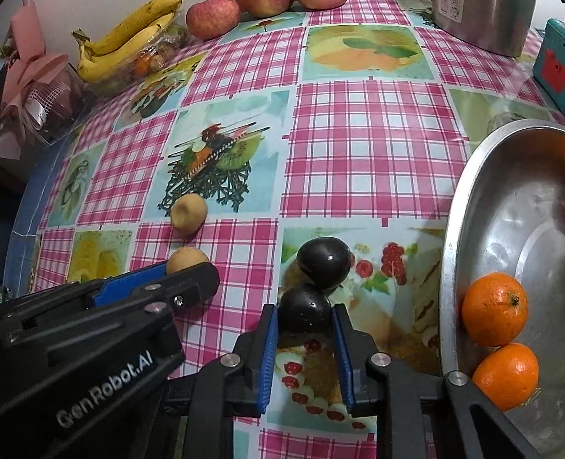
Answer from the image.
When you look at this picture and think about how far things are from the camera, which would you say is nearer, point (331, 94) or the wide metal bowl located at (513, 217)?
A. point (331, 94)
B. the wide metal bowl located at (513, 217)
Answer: B
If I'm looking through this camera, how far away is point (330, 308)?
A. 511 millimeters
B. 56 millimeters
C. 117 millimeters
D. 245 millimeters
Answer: C
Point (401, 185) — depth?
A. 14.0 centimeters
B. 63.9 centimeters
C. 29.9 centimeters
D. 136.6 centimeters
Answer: A
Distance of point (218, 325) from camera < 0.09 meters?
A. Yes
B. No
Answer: B
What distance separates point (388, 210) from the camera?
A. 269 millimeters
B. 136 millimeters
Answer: B
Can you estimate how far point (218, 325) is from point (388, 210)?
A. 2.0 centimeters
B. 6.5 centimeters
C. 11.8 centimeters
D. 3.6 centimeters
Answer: C
